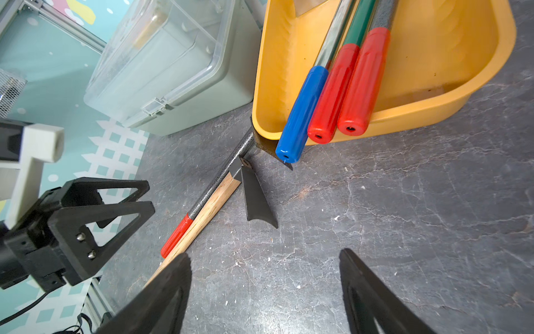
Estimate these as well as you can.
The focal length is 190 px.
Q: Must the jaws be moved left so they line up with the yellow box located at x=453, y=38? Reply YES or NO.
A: NO
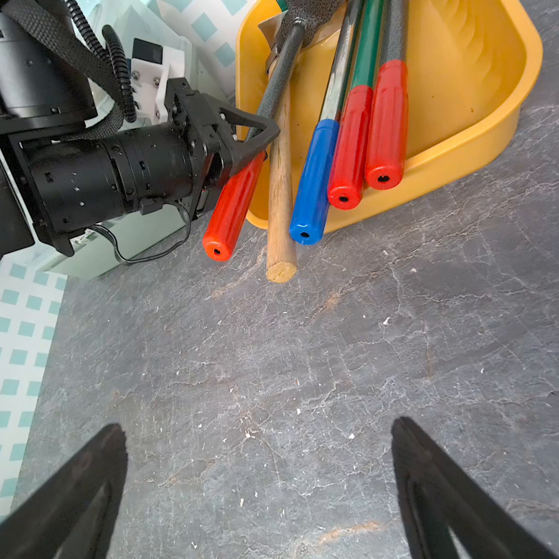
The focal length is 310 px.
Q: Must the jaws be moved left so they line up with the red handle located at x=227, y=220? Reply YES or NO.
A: YES
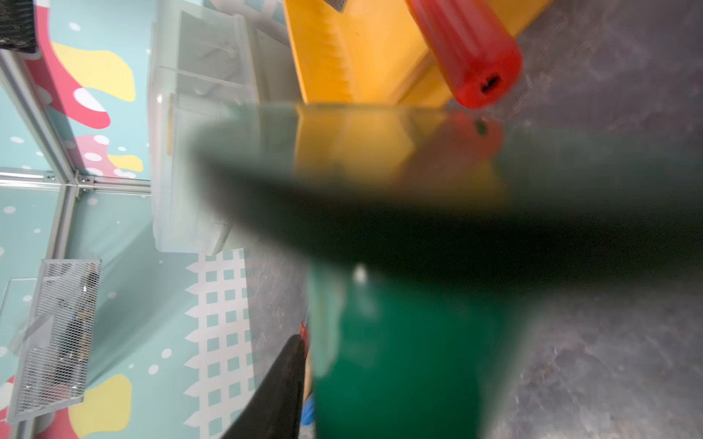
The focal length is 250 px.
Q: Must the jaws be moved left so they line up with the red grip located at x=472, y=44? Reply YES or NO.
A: NO
